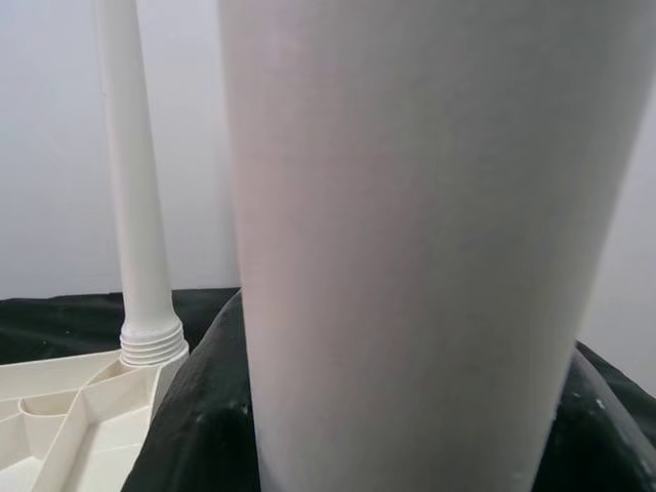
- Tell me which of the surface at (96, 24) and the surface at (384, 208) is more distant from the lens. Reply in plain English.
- Checking the surface at (96, 24) against the surface at (384, 208), the farther from the camera turns out to be the surface at (96, 24).
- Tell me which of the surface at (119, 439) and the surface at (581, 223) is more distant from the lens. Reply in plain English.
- Checking the surface at (119, 439) against the surface at (581, 223), the farther from the camera turns out to be the surface at (119, 439).
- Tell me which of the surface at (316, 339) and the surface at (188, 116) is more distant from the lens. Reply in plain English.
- Checking the surface at (316, 339) against the surface at (188, 116), the farther from the camera turns out to be the surface at (188, 116).
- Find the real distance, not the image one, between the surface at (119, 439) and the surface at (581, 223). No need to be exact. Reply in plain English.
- distance from the surface at (119, 439) to the surface at (581, 223) is roughly 32 centimeters
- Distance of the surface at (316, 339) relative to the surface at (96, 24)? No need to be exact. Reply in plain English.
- The surface at (96, 24) and the surface at (316, 339) are 33 centimeters apart.
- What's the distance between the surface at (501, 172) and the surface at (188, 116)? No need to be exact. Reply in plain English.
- Taking depth into account, the surface at (501, 172) and the surface at (188, 116) are 51 centimeters apart.
